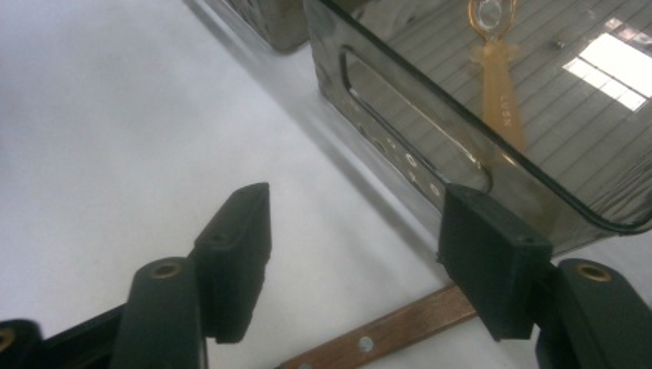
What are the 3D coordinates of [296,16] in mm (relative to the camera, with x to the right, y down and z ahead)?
(-18, -103, 205)

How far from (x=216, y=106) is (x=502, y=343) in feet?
0.657

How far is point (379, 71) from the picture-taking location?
12.9 cm

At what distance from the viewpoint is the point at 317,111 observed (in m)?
0.203

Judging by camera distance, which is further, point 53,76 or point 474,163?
point 53,76

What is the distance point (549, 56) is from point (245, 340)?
0.763ft

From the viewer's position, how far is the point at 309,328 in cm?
15.4

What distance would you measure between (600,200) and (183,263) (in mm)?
185

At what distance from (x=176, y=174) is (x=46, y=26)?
189mm

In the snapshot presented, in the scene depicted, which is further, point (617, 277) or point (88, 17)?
point (88, 17)

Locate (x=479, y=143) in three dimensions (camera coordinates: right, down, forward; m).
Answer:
(0.049, -0.013, 0.106)

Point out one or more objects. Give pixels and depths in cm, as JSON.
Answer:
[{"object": "riveted wooden handle", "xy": [385, 329], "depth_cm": 14.1}]

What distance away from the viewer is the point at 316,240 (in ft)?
0.559

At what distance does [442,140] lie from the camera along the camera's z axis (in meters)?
0.185

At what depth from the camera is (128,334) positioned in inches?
2.01

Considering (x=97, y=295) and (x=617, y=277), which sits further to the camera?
(x=97, y=295)

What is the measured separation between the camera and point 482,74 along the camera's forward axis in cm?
19.8

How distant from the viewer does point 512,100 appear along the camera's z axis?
0.612ft
